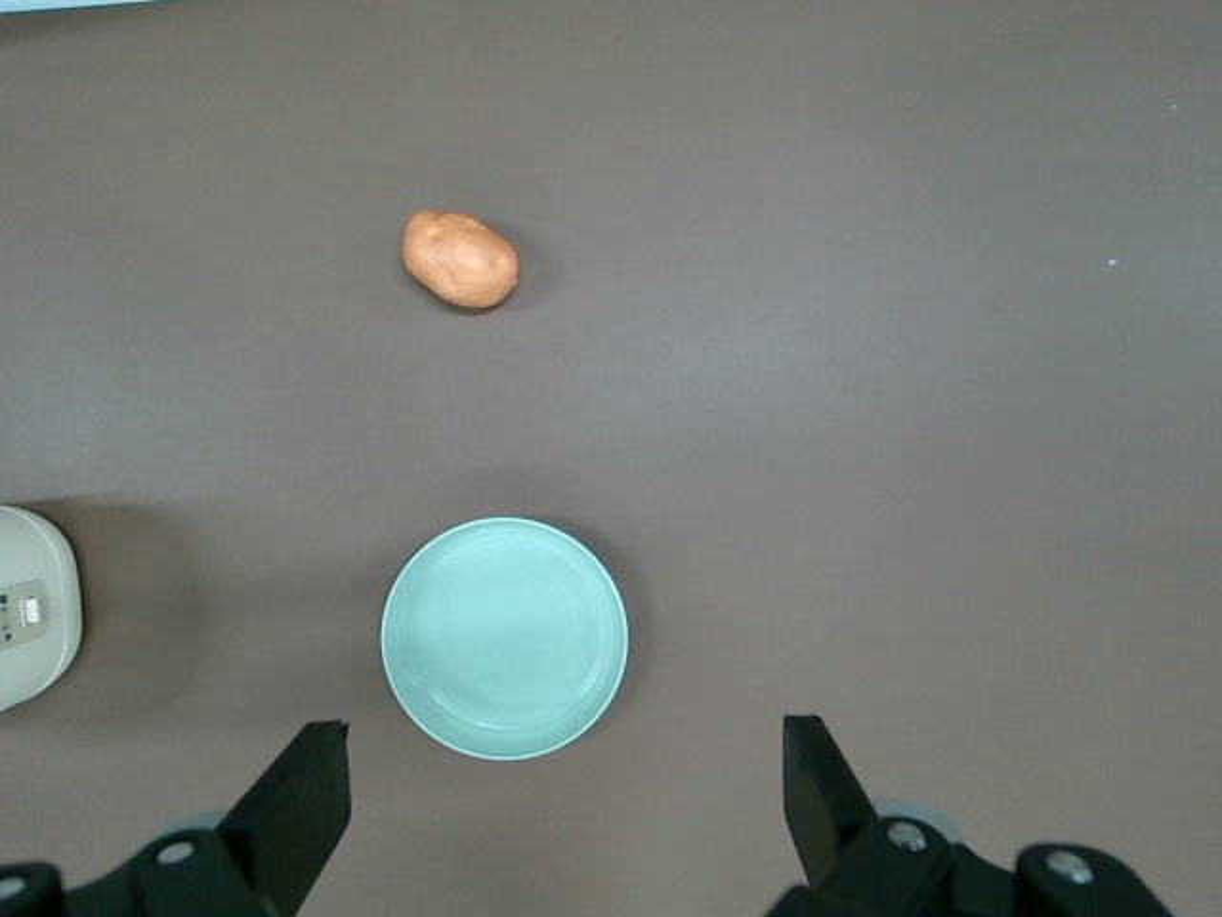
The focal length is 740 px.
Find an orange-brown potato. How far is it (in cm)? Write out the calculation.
Location: (463, 258)
Opposite edges: (405, 232), (515, 287)
Size in the image = √((515 - 405)² + (287 - 232)²) = 123 px
Real size ≈ 9.1 cm
Distance = focal length · real size / size in the image = 740 · 9.1 / 123 = 54.7 cm
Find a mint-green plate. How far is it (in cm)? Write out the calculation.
Location: (505, 637)
Opposite edges: (380, 639), (629, 639)
Size in the image = 629 - 380 = 249 px
Real size ≈ 20.1 cm
Distance = focal length · real size / size in the image = 740 · 20.1 / 249 = 59.7 cm
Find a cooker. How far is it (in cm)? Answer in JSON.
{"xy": [29, 606], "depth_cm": 53.7}
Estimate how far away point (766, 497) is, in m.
0.620
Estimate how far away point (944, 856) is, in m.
0.091
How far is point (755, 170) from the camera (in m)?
0.610
